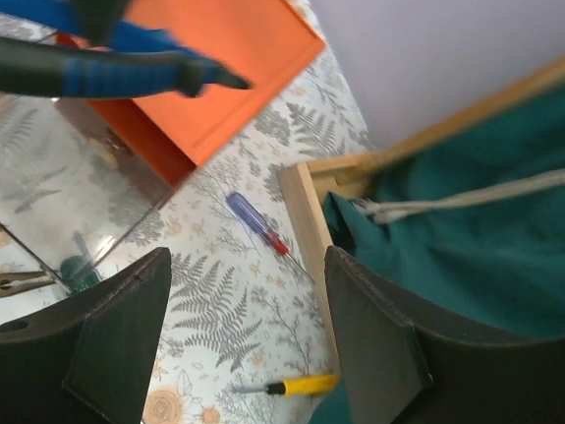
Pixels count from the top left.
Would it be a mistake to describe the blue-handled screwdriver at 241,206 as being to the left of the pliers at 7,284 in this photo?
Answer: Yes.
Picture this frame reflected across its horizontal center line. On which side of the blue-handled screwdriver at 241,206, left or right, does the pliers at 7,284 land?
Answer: Left.
